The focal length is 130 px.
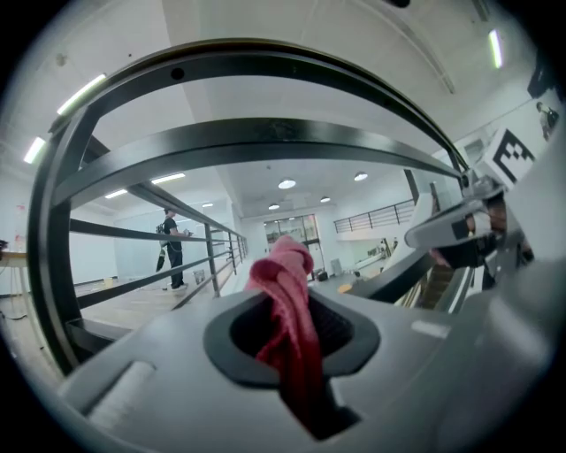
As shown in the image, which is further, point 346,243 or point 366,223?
point 346,243

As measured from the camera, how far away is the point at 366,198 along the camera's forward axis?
19.226 ft

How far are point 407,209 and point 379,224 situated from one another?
1429 millimetres

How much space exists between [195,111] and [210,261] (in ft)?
5.140

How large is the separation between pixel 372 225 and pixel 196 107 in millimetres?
6973

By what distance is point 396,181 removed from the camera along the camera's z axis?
4301 millimetres

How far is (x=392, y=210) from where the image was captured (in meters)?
4.585

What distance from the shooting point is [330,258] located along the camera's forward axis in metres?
8.077

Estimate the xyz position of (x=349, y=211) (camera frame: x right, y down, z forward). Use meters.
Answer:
(3.688, -0.414, 7.055)

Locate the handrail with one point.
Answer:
[264, 142]

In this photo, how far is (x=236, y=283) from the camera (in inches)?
68.62

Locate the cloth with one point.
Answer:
(287, 310)

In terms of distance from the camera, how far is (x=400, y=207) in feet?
13.897

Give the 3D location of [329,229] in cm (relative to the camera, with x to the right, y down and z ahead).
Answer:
(293.6, 67.4, 838.5)

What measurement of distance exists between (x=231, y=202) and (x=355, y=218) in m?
6.077

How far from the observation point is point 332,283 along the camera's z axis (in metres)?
6.907

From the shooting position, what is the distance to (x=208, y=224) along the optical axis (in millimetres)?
1191
